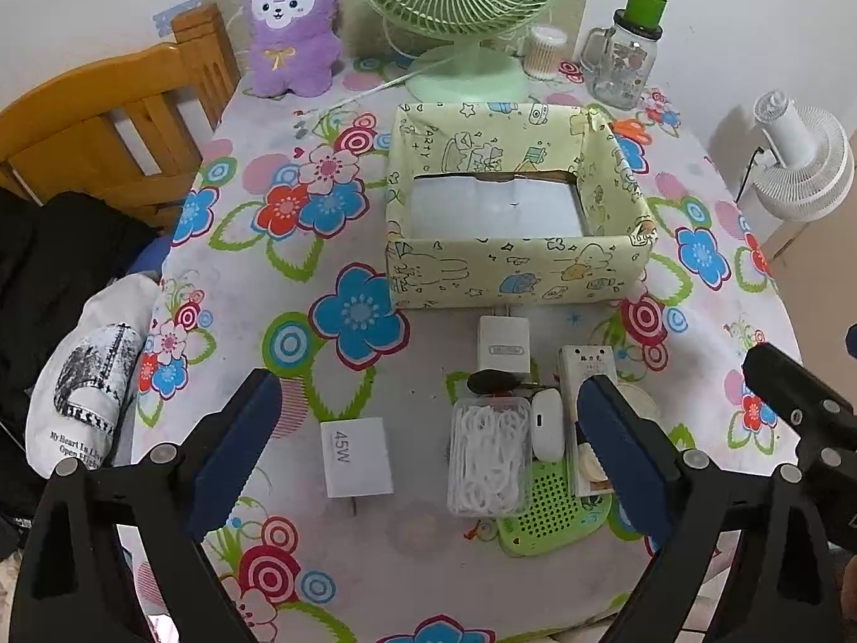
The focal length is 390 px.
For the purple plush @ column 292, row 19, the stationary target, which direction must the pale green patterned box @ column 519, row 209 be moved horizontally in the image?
left
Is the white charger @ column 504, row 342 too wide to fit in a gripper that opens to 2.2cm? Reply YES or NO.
YES
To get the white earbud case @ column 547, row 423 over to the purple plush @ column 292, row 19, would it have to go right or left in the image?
left
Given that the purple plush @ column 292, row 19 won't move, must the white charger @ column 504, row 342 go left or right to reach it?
left
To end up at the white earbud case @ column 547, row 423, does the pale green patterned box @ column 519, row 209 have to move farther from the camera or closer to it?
closer
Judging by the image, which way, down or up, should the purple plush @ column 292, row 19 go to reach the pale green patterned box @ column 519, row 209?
down
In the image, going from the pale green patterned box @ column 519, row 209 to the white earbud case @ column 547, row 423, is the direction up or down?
down
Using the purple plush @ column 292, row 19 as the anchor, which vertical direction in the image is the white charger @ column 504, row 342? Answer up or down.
down
